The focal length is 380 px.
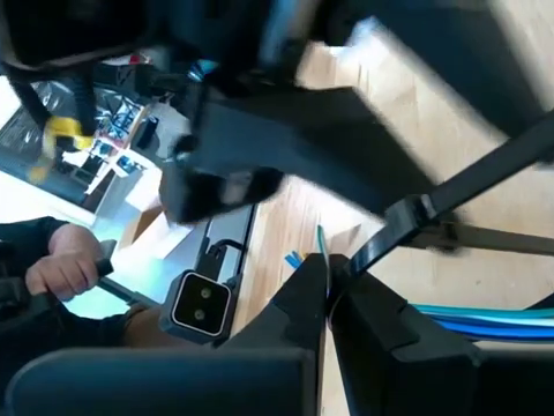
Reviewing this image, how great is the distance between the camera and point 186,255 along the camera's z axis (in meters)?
2.480

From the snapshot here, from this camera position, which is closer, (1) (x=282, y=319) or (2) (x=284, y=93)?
(1) (x=282, y=319)

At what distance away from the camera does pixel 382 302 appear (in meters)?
0.071

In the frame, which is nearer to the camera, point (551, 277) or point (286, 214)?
point (551, 277)

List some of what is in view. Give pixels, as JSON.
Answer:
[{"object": "black ziptie", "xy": [481, 179]}]

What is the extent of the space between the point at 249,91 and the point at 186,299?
0.223 metres

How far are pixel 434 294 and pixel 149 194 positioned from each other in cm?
287.4

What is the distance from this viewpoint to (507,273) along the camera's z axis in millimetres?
153

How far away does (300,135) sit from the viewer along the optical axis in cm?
9.1

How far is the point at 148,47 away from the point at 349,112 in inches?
2.47

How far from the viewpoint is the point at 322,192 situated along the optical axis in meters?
0.296

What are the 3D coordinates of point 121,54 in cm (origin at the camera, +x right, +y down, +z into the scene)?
(-4.5, -4.4, 11.0)

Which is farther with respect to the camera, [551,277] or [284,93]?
[551,277]

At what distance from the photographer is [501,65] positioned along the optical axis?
0.067 metres

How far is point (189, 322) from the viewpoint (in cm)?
28.8

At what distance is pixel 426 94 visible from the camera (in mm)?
249

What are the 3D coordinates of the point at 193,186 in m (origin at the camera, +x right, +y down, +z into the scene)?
(-0.032, -0.008, 0.145)
